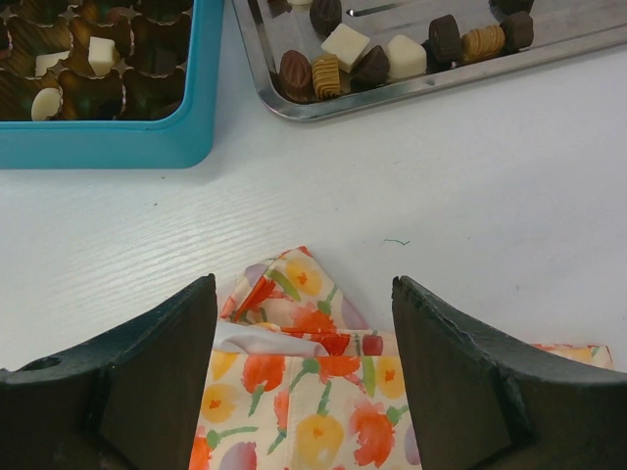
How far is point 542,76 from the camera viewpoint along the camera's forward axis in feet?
1.06

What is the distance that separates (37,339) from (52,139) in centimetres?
13.0

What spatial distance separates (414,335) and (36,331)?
26.5 cm

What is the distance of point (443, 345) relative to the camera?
94mm

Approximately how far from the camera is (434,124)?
0.31m

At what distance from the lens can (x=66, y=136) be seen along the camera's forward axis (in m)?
0.26

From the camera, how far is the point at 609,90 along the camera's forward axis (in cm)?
32.1

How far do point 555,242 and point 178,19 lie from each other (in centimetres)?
29.9

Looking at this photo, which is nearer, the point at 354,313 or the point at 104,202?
the point at 354,313

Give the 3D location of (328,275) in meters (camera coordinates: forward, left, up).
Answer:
(0.284, -0.010, -0.027)

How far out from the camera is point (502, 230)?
29.1 centimetres

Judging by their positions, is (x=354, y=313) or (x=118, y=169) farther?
(x=118, y=169)

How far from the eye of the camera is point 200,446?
23.8 centimetres

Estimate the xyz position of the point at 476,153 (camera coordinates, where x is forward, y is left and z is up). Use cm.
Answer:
(30.7, -11.8, 5.9)

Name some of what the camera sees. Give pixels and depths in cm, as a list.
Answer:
- orange floral cloth (315, 412): 23.9 cm

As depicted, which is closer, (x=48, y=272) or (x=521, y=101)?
(x=48, y=272)

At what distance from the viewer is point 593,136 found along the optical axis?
0.31 m

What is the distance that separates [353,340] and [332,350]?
1.5 cm
